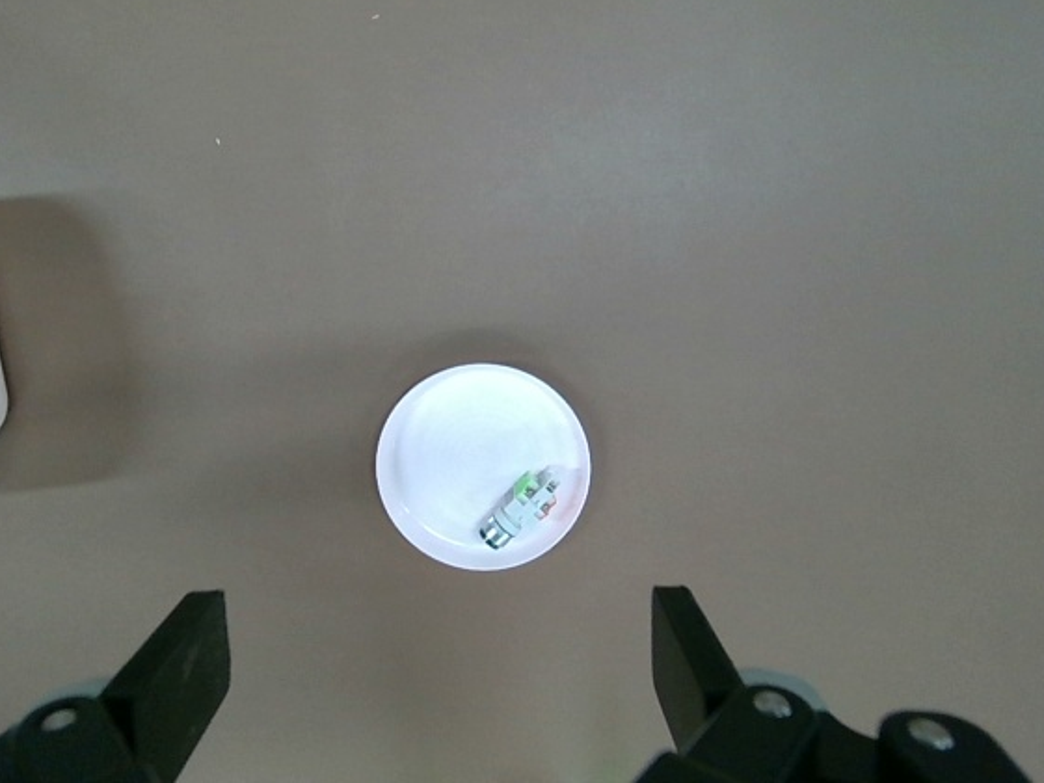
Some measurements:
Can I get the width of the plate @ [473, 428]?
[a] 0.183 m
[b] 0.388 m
[a] 0.183 m

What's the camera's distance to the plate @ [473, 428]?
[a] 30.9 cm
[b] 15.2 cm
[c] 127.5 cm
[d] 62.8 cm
[d] 62.8 cm

